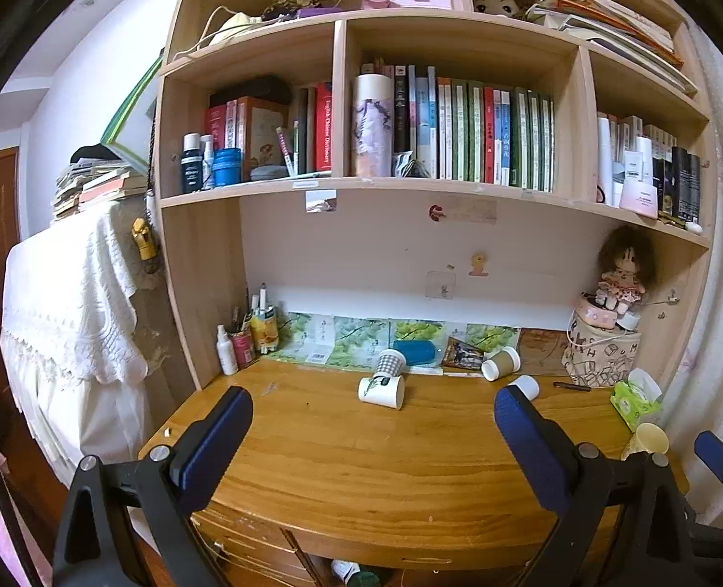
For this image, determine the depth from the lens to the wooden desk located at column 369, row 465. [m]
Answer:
0.453 metres
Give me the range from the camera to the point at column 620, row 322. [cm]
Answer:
54.5 centimetres
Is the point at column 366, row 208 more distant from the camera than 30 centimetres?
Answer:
Yep
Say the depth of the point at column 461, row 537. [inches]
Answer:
11.9 inches
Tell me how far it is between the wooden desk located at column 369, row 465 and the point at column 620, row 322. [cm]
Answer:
69.9 centimetres
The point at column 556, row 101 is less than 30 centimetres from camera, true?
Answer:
Nope
